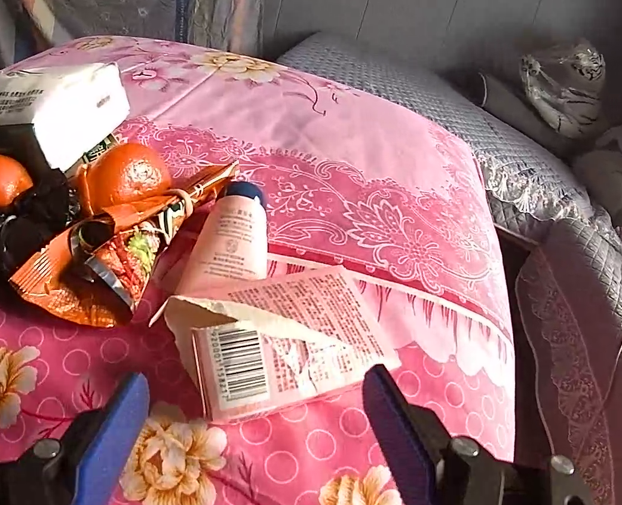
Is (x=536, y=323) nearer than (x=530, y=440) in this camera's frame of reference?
No

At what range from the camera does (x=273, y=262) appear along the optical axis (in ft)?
0.736

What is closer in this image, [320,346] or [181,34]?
[320,346]

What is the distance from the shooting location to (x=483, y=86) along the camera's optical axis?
1.402 m

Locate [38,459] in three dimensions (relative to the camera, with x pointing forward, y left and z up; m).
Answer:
(0.054, 0.058, -0.045)

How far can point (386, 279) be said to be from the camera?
23.2cm

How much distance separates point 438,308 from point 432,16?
70.05 inches

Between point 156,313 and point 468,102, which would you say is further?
point 468,102

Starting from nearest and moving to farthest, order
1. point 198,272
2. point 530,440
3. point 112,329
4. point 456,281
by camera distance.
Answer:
point 112,329
point 198,272
point 456,281
point 530,440

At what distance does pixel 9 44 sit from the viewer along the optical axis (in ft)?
3.716

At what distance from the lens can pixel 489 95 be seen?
138.9 centimetres

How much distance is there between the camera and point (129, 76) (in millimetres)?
380

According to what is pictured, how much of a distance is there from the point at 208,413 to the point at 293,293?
72mm

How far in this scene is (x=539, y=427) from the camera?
71.5 centimetres

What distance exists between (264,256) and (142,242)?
6.9cm

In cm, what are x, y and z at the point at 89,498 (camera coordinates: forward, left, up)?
(5.5, 4.6, -5.3)

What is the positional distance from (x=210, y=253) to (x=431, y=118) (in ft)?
3.045

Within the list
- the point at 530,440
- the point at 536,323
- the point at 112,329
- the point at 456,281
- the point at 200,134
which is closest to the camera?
the point at 112,329

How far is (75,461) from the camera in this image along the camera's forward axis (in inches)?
2.30

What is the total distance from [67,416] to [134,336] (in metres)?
0.053

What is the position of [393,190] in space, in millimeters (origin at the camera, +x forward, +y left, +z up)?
(312, -72, 54)

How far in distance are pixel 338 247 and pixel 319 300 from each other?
7.6 centimetres

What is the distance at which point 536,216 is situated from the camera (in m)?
0.935
